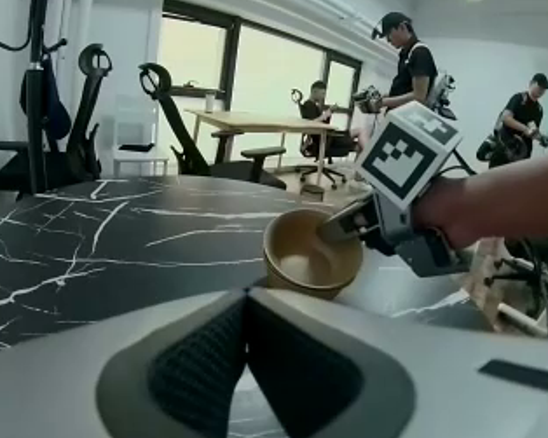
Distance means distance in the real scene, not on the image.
<question>how far the point at (311, 383) from the point at (246, 23)</question>
<answer>322 centimeters</answer>
<question>how far the point at (116, 86) from the bowl at (309, 255)</question>
<answer>218 centimeters</answer>
<question>how far the point at (98, 156) from the point at (299, 320)</question>
<answer>237 centimeters</answer>
<question>how far the point at (107, 93) from the point at (344, 245)</question>
<answer>221 centimeters</answer>
<question>Find the depth of the point at (311, 383).</question>
<answer>8 centimeters</answer>
<question>From the camera's point of view, which is nearer: the bowl at (309, 255) or the point at (116, 86)?</question>
<answer>The bowl at (309, 255)</answer>
<question>Compute the depth of the point at (344, 245) in camera coordinates.</question>
<answer>35 centimeters</answer>
<question>For this image, determine the depth of the point at (246, 23).</question>
<answer>239 centimeters</answer>
